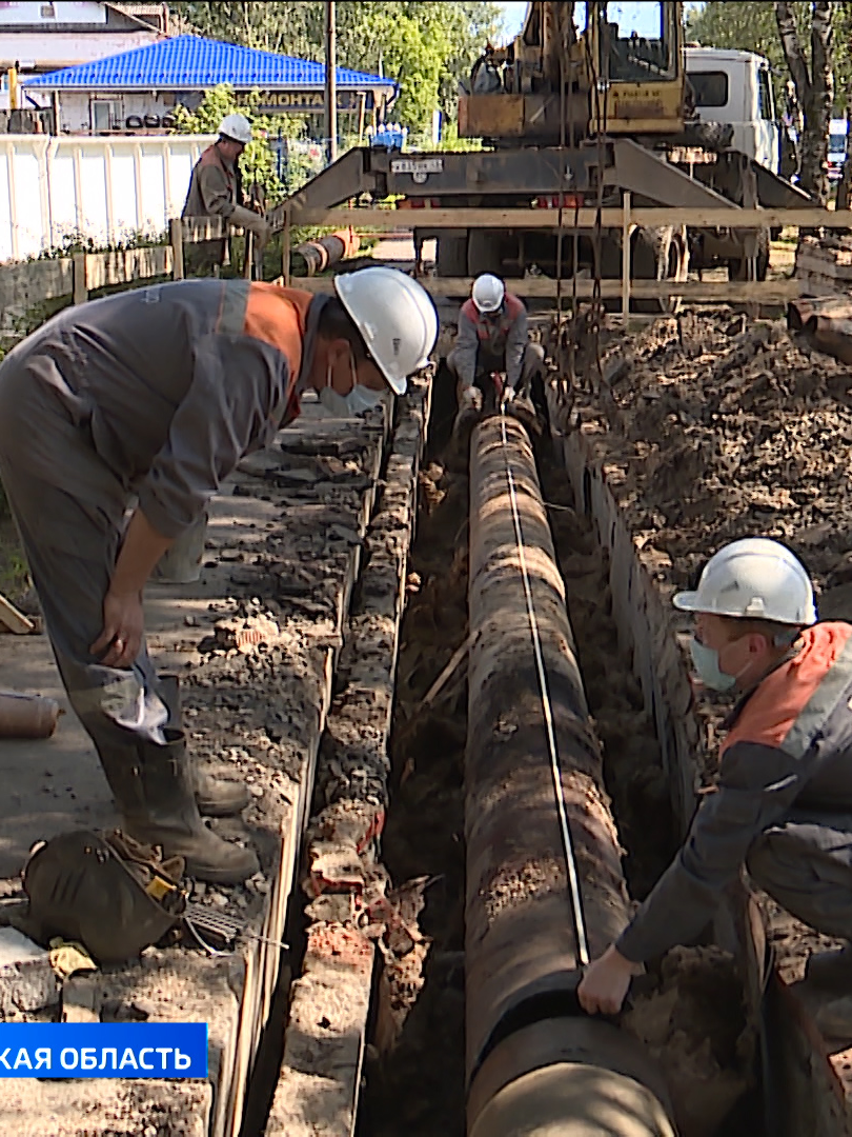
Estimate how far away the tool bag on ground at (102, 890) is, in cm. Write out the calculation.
Edges: (22, 889), (184, 890)
Actual size ≈ 32.7 cm
Apparent size = √((184 - 22)² + (890 - 889)²) = 162 px
Focal length ≈ 1720 px
Distance from the camera = focal length × actual size / apparent size = 1720 × 32.7 / 162 = 347.2 cm
